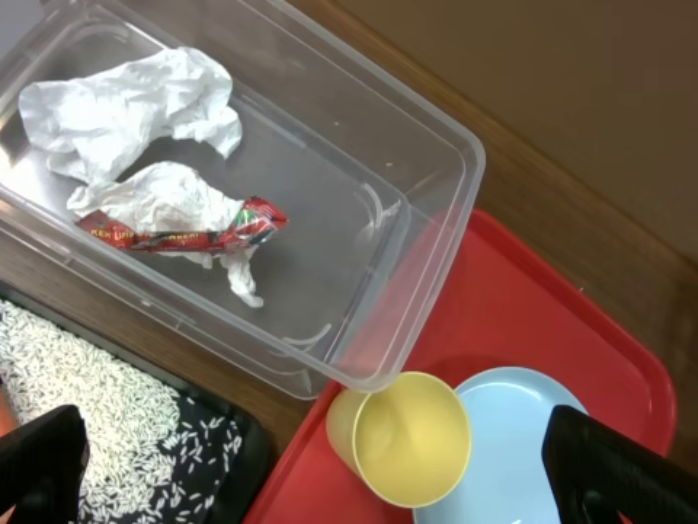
**Which one, the red wrapper near x=258, y=220 or the plate near x=511, y=395, is farther from the gripper's fingertips?**
The plate

**Hey, quick one: is the yellow cup near x=400, y=438 or the red tray near x=514, y=319 farther from the gripper's fingertips?**
The red tray

